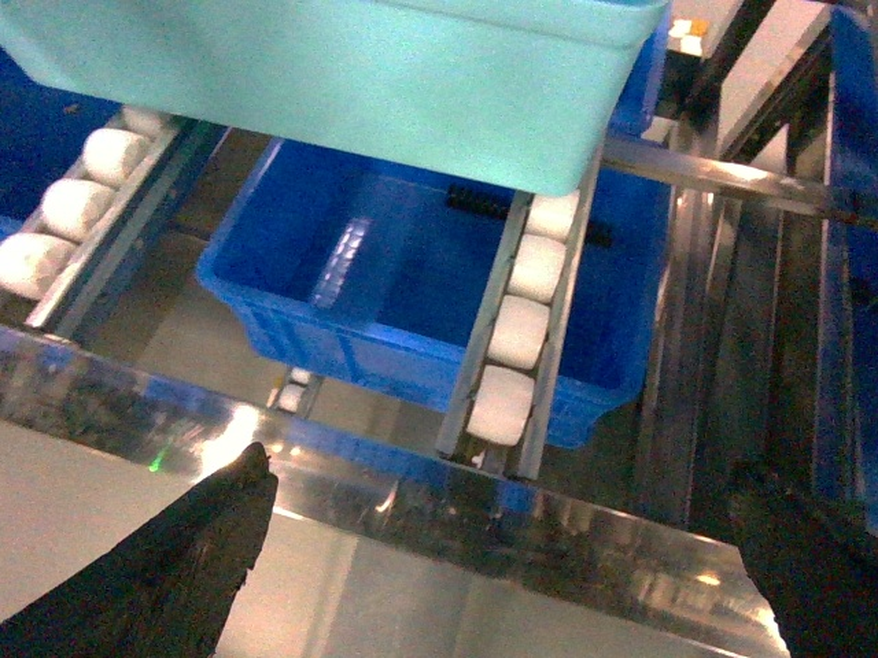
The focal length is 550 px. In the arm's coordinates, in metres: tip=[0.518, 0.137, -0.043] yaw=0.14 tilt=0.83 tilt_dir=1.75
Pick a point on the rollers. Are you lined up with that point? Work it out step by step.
Rollers: at (519, 329)
Where the gripper would land if lowered vertically: (489, 484)
Offset right in the picture ≈ 0.014 m
Offset up in the picture ≈ 0.068 m
Picture right, in the arm's axes = (cos(yaw), sin(yaw)) = (cos(0.14), sin(0.14)) = (0.990, 0.140)
Picture up, in the arm's axes = (-sin(yaw), cos(yaw)) = (-0.140, 0.990)
Move = offset right × picture right + offset up × picture up = 0.014 × (0.990, 0.140) + 0.068 × (-0.140, 0.990) = (0.004, 0.069) m
New position = tip + move = (0.518, 0.137) + (0.004, 0.069) = (0.522, 0.206) m
Length of the move = √(0.004² + 0.069²) = 0.069 m
Lined up (within 0.02 m)? 0.069 ≥ 0.02, so no
